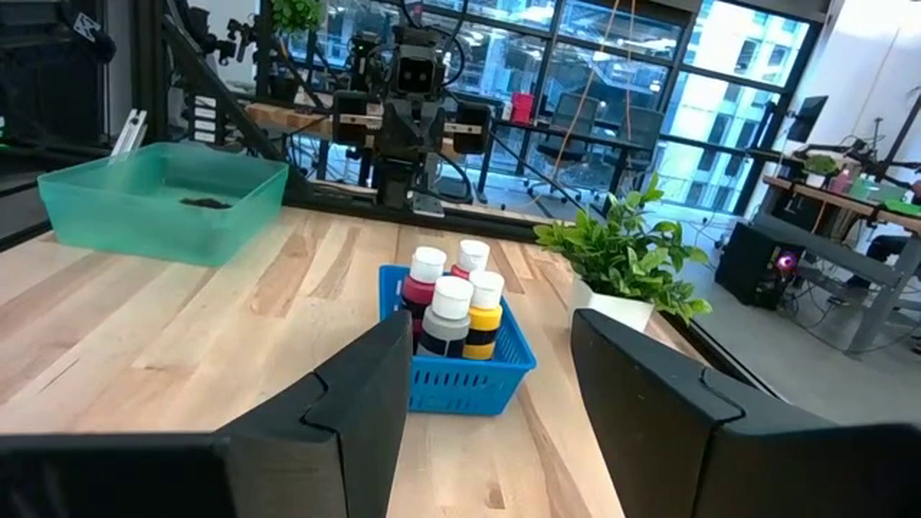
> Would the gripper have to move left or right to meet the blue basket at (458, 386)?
To center on the blue basket at (458, 386), the arm must translate left.
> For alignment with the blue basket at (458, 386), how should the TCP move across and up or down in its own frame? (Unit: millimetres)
The sideways and vertical offset from the gripper's axis to the blue basket at (458, 386) is 12 mm to the left and 149 mm down.
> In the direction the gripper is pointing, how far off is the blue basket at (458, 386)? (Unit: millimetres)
The approach-axis offset between the TCP and the blue basket at (458, 386) is 188 mm.
